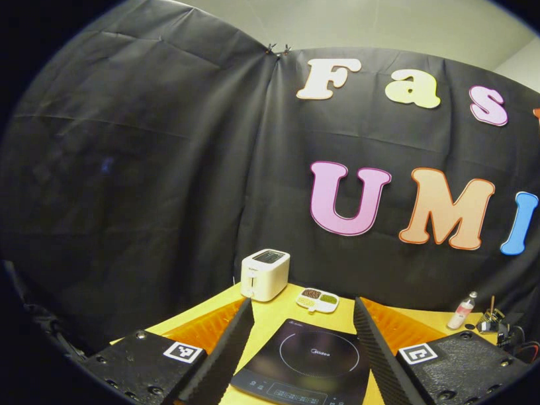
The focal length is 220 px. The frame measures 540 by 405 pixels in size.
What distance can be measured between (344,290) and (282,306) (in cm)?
28.3

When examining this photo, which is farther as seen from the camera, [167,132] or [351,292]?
[351,292]

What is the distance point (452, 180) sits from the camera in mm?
550

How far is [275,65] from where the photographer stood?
100.3 centimetres

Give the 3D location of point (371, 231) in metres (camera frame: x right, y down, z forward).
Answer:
(0.374, 0.122, 0.712)

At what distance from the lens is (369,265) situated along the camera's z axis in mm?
715

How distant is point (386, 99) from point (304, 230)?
724 mm

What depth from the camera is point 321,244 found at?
80.9 centimetres

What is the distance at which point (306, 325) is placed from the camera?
0.50 metres

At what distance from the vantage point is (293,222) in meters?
0.87

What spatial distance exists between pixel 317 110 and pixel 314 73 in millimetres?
274

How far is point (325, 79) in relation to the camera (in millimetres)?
833

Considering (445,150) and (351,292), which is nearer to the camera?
(445,150)

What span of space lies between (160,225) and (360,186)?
0.74m

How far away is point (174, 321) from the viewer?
0.47 meters

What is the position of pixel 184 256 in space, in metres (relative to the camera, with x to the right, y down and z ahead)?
(-0.341, 0.232, 0.756)

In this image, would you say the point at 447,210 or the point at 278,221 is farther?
the point at 278,221
